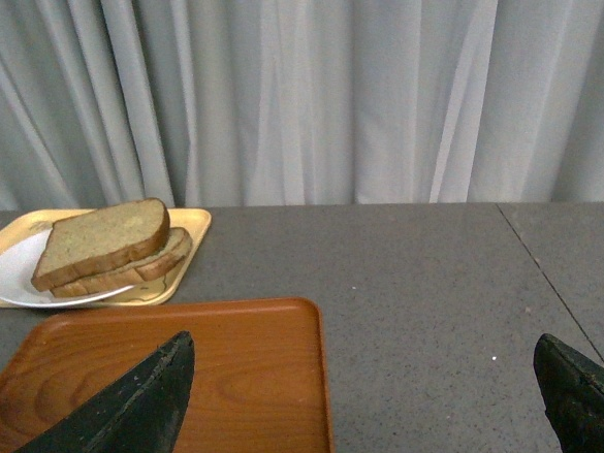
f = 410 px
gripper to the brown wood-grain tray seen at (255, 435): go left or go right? left
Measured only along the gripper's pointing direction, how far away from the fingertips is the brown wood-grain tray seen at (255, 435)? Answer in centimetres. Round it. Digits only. 14
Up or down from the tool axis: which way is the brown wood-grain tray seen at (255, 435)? down
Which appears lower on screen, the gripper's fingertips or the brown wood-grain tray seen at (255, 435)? the brown wood-grain tray seen at (255, 435)
